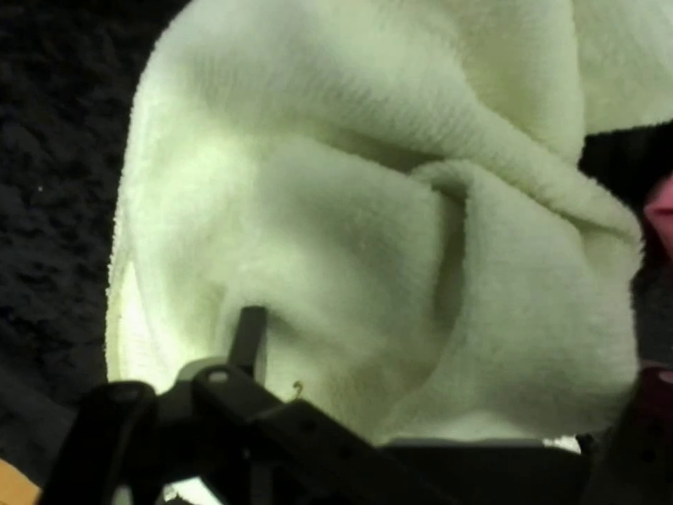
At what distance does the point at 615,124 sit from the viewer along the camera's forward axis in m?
0.131

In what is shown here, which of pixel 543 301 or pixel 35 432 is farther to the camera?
pixel 35 432

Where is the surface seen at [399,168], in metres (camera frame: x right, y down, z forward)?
(0.015, -0.020, 0.126)

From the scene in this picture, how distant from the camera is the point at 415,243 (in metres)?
0.123

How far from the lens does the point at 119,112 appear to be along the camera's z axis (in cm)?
16.4

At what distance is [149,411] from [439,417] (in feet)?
0.226

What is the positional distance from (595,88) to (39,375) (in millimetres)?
240

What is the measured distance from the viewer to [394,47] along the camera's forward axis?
0.113 m

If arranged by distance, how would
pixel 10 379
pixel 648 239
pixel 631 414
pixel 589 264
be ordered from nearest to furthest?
pixel 631 414
pixel 589 264
pixel 648 239
pixel 10 379

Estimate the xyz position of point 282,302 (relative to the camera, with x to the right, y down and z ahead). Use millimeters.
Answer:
(-15, 14, 140)

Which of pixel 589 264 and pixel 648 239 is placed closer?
pixel 589 264

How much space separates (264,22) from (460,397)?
9.8cm

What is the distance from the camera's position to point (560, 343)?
116mm

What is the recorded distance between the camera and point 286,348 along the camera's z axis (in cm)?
14.5

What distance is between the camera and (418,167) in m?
0.124

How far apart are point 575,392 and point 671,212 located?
0.075 m

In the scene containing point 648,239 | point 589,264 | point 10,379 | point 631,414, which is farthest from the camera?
point 10,379

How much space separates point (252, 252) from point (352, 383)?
4.5 centimetres

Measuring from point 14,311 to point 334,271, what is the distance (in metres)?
0.155

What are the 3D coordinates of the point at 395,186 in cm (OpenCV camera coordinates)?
(1.4, -1.5, 12.1)

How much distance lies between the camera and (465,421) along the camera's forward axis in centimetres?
12.7

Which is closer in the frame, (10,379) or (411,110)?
(411,110)

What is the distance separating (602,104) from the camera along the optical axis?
12.8 cm
